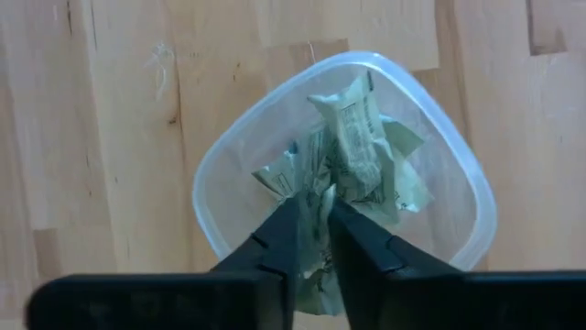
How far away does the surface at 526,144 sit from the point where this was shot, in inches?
5.7 inches
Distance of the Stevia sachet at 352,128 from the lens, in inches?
3.9 inches
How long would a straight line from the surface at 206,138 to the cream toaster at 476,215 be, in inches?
I don't see the cream toaster anywhere in the frame.
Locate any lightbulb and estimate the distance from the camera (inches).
The camera can't see the lightbulb from here.
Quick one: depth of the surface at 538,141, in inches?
5.7 inches
